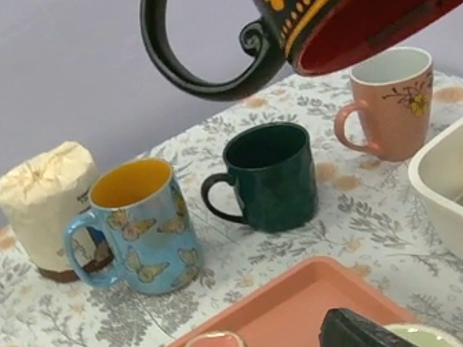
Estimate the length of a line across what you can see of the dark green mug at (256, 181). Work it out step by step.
Actual size ≈ 11.1 cm
Endpoints: (249, 128), (264, 231)
Size in the image = √((264 − 249)² + (231 − 128)²) = 104 px
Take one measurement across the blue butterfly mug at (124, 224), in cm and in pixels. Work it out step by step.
Actual size ≈ 12.7 cm
Endpoints: (107, 174), (148, 293)
Size in the image = √((148 − 107)² + (293 − 174)²) = 126 px
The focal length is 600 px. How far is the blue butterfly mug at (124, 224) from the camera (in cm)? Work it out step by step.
Distance from the camera = focal length × actual size / size in the image = 600 × 12.7 / 126 = 60.5 cm
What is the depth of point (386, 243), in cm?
56.6
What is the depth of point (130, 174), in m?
0.590
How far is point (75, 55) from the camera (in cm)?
81.2
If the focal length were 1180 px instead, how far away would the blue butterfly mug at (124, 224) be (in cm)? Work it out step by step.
Distance from the camera = focal length × actual size / size in the image = 1180 × 12.7 / 126 = 118.9 cm
